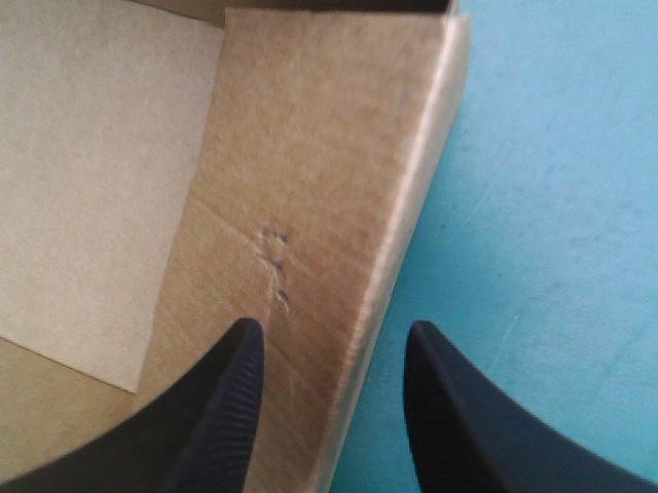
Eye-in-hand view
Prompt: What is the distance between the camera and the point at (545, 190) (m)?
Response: About 0.207 metres

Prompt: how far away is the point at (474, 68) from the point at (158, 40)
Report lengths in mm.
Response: About 142 millimetres

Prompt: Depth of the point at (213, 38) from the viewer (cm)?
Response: About 23.0 centimetres

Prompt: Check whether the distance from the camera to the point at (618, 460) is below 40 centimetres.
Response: Yes

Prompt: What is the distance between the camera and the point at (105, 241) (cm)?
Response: About 24.7 centimetres

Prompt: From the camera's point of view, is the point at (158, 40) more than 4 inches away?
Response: Yes

